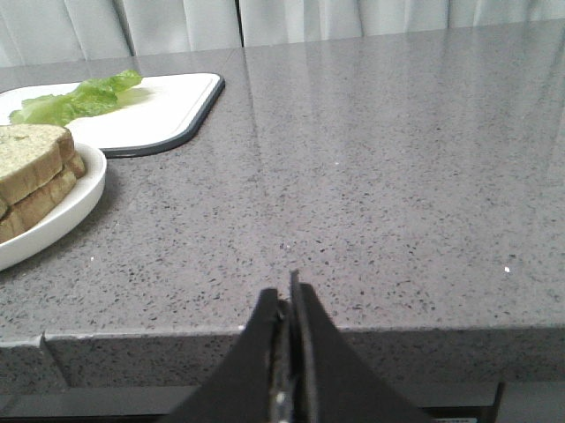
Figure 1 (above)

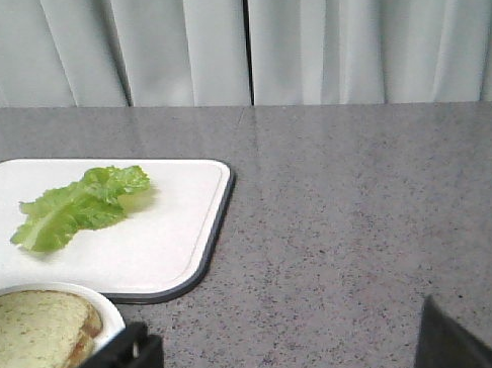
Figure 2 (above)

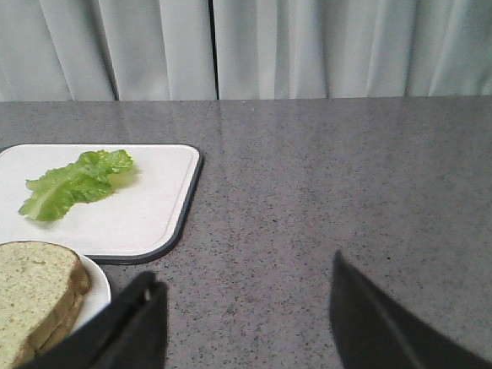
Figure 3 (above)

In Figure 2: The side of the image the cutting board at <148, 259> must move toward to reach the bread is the left.
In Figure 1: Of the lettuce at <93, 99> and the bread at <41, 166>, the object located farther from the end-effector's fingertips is the lettuce.
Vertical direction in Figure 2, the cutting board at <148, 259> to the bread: down.
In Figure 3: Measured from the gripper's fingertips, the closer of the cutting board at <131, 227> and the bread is the bread.
